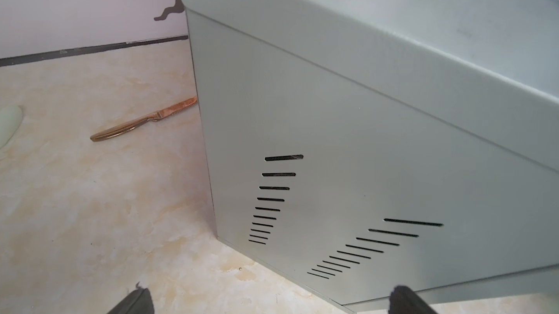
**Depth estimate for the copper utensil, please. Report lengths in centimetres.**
47.9

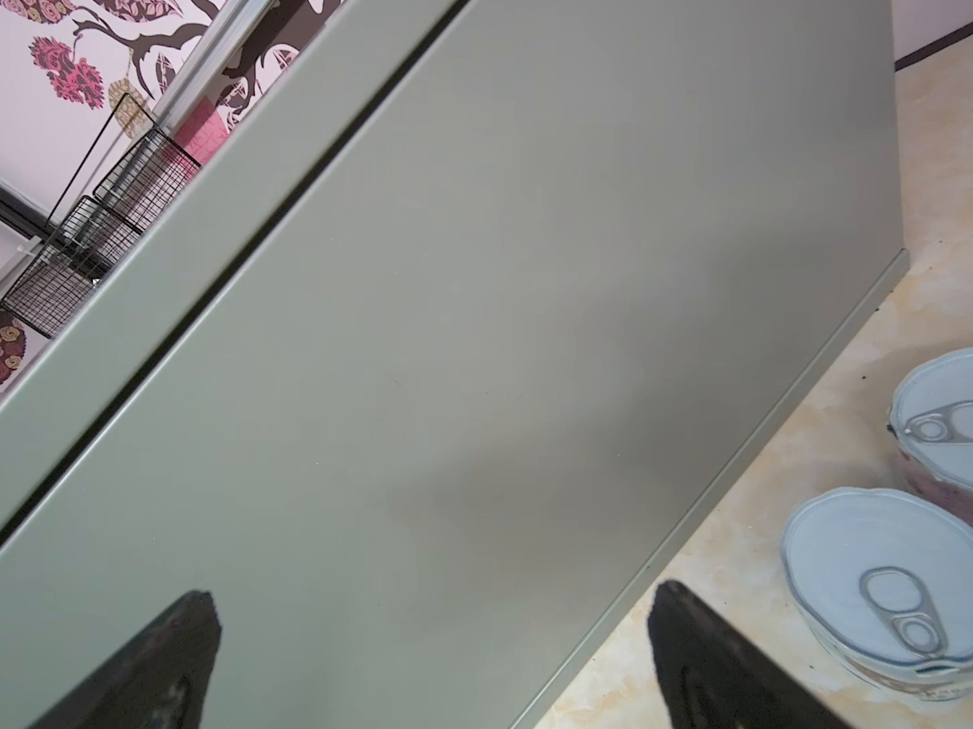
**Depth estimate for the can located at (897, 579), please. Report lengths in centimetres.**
20.1

